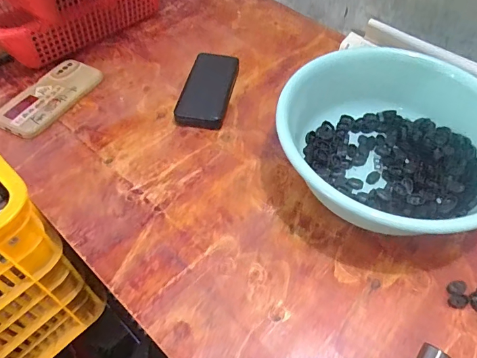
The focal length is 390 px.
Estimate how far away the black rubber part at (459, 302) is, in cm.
44.3
